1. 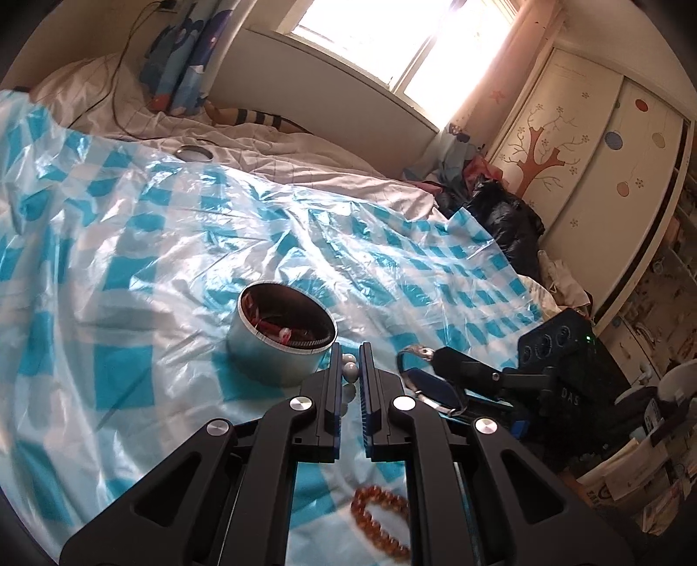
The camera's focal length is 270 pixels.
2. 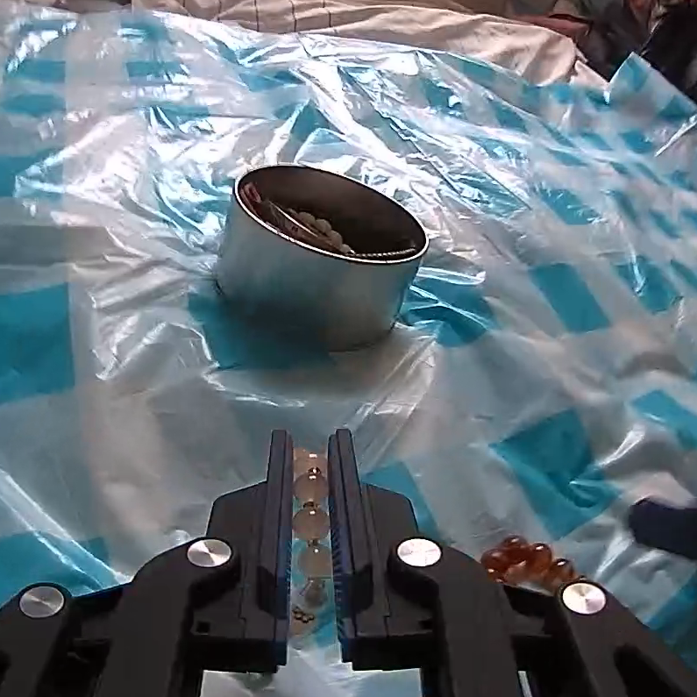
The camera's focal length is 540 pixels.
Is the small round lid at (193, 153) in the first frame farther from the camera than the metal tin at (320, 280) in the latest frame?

Yes.

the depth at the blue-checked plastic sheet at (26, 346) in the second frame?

Around 189 mm.

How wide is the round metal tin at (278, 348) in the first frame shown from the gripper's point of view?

Around 86 mm.

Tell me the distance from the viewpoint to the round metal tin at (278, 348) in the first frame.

Around 205 mm.

